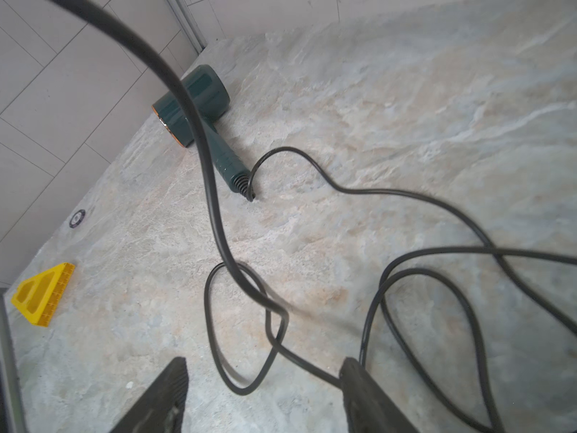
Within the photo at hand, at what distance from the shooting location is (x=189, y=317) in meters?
0.256

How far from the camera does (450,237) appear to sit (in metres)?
0.212

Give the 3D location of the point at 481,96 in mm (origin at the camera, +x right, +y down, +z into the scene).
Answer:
(189, -109, 270)

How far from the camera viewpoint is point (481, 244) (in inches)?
8.02

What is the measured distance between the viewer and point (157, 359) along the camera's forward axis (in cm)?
24.4

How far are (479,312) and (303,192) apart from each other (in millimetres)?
180

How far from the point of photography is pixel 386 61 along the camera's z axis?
0.348 metres

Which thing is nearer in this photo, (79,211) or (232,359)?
(232,359)

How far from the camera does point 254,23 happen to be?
21.77 inches

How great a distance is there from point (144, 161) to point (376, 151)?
42.9 cm

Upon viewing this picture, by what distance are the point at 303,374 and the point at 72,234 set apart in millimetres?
512

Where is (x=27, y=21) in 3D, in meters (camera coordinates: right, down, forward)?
(-0.487, -0.340, 0.418)

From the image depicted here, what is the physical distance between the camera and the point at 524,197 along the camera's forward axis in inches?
8.28

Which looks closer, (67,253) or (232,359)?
(232,359)

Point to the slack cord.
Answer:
(206, 160)

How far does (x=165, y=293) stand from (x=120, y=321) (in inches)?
2.91

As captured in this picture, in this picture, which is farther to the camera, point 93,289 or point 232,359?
point 93,289

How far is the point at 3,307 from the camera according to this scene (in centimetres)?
41.3
